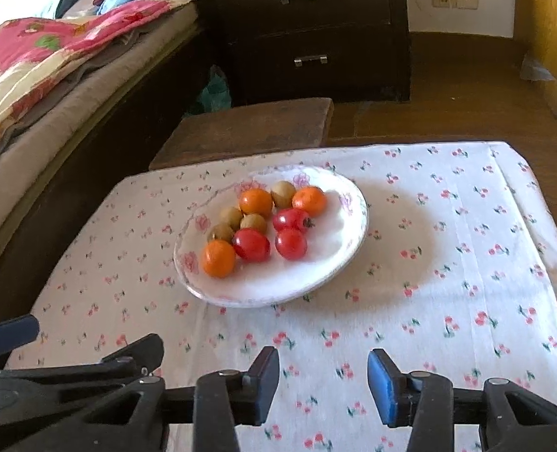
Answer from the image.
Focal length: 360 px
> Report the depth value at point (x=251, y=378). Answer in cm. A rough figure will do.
10
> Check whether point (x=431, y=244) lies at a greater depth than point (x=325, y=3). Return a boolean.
False
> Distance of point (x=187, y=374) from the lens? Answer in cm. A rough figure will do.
27
